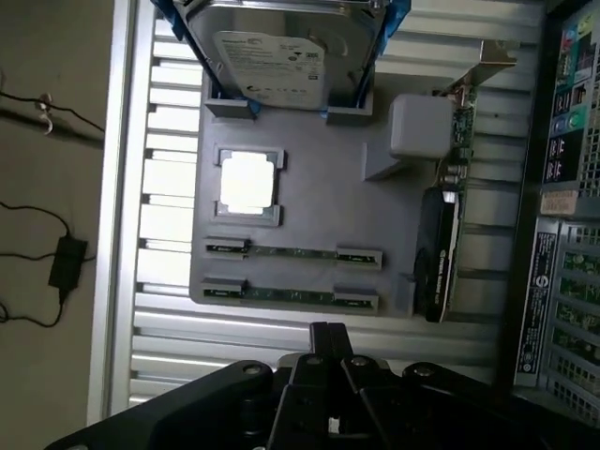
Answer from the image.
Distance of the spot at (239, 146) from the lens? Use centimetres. 30.2cm
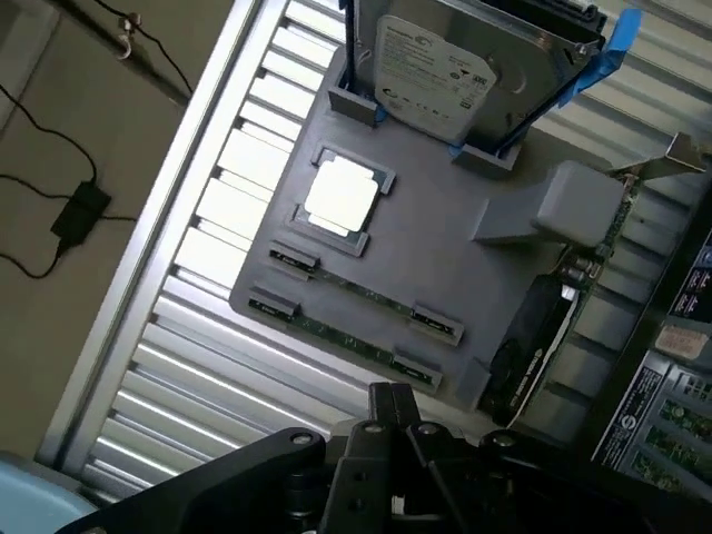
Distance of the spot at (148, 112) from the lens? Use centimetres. 118.8cm
